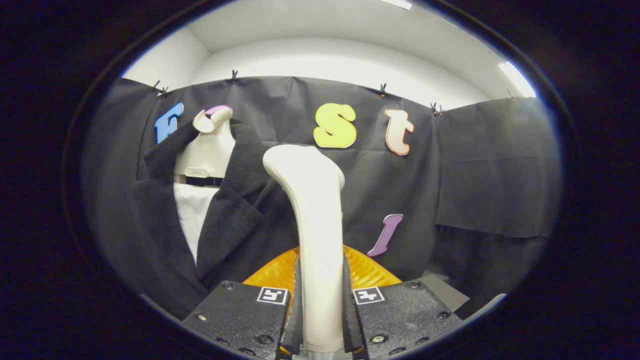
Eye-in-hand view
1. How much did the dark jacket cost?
The photo doesn't show what the jacket cost, so I can't tell.
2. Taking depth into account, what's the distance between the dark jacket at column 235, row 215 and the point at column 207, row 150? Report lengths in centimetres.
13.3
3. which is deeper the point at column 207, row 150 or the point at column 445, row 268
point at column 445, row 268
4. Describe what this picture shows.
A round fisheye view shows a gripper with a long off-white object between its jaws, in front of black cloth with colourful letters on it and a dark jacket on a white form to the left.
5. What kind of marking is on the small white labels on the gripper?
Black-and-white square patterns
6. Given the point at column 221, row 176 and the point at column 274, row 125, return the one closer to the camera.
point at column 221, row 176
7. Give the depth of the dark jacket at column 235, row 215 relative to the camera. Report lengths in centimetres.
18.5
